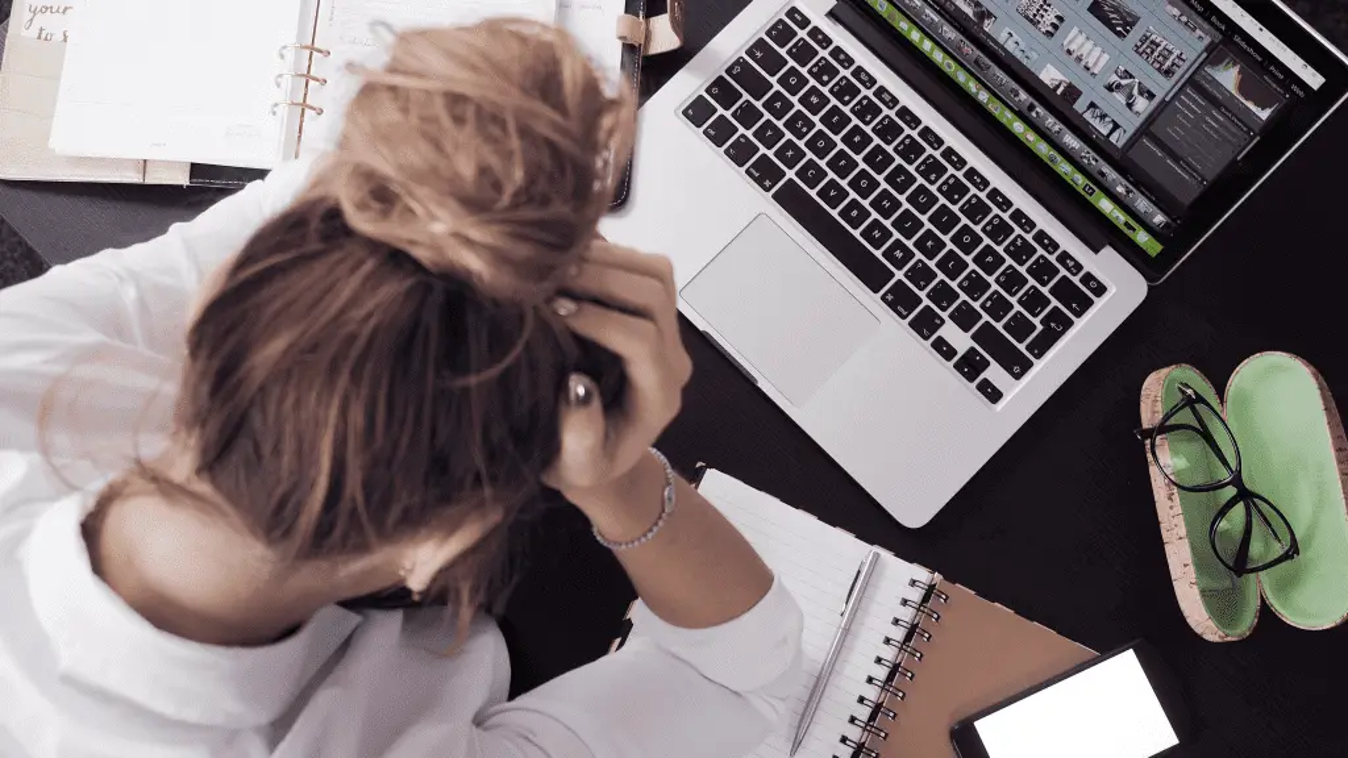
- which nearer the eyeglasses near x=1215, y=471 vs the silver bracelet near x=658, y=523: silver bracelet
- the pen near x=835, y=648 vs the laptop key near x=833, y=236 bigger: pen
- the silver bracelet near x=658, y=523 span across (centimetres): 5.5
